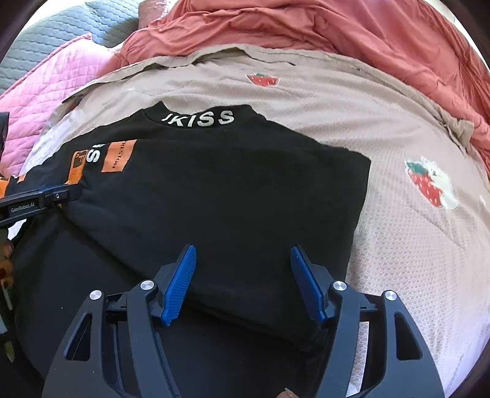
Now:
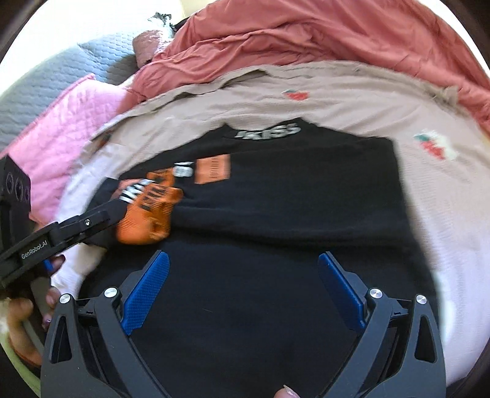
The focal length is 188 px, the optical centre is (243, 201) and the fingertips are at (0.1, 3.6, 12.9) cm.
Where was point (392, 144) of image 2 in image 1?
[368, 166]
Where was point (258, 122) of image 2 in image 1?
[197, 105]
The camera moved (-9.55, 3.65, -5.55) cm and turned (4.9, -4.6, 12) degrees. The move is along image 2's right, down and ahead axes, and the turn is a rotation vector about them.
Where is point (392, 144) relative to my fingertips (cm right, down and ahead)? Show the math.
Same point in image 1: (368, 166)
Lens distortion: too large to triangulate
Estimated depth ≈ 19.5 cm
Right of the camera ≈ 21.2 cm
Down from the camera ≈ -8.0 cm
Offset = (right, down, depth) - fingertips = (21.2, -8.0, 19.5) - (0.1, 3.6, 12.9) = (21.1, -11.6, 6.6) cm
Is that point where the fingertips would close? no
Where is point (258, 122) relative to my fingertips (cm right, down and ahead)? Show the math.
Same point in image 1: (197, 105)
Lens distortion: too large to triangulate
Estimated depth ≈ 30.5 cm
Right of the camera ≈ 2.5 cm
Down from the camera ≈ -13.6 cm
Offset = (right, down, depth) - fingertips = (2.5, -13.6, 30.5) - (0.1, 3.6, 12.9) = (2.4, -17.2, 17.6) cm
Is that point where the fingertips would close? no
